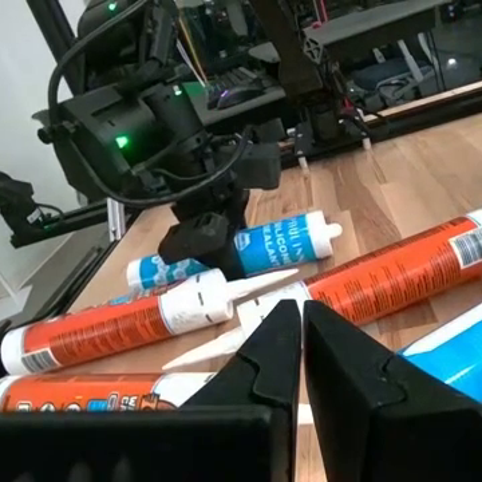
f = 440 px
### The orange-and-white tube at x=74, y=339 lands on which side, right or left, if the image is flipped top-to-bottom?
left

### If horizontal pixel positions are counted from the image's left edge, is the orange-labelled sealant tube at x=35, y=392's value larger or smaller than the gripper's?
smaller

### If the wrist camera were remounted upside down, on which side of the gripper would the orange-labelled sealant tube at x=35, y=392 show up in its photos, left or right?
right

